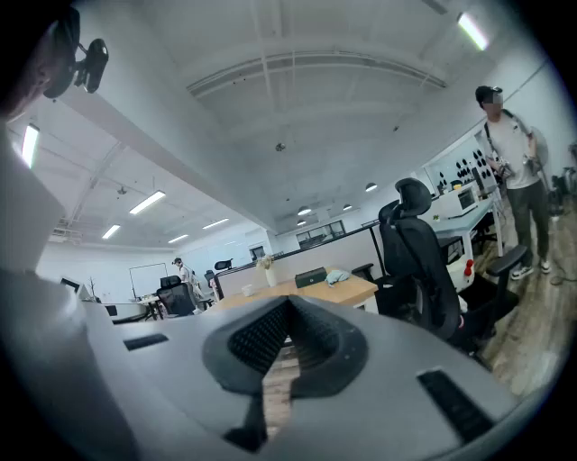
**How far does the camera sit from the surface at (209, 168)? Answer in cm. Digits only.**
164.9

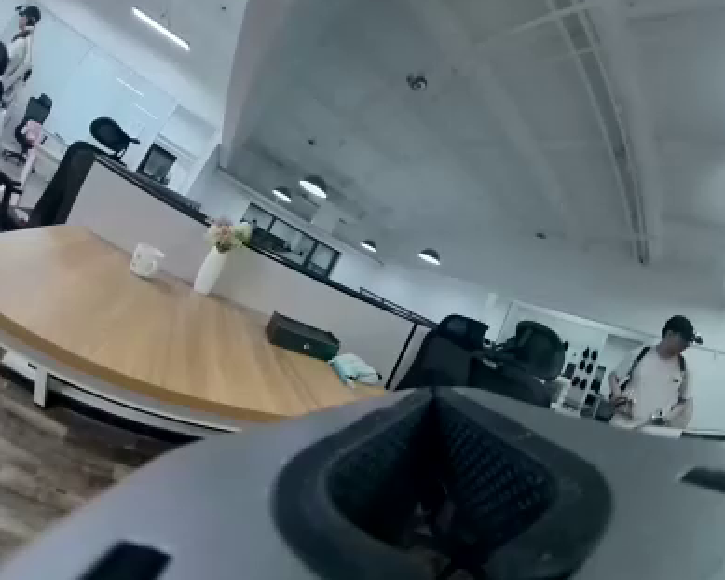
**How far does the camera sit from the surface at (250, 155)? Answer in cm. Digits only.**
579.5

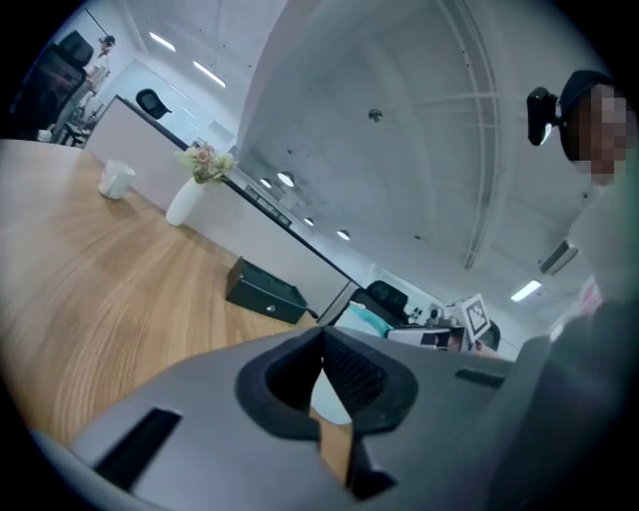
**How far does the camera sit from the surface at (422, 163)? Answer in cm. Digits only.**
224.0

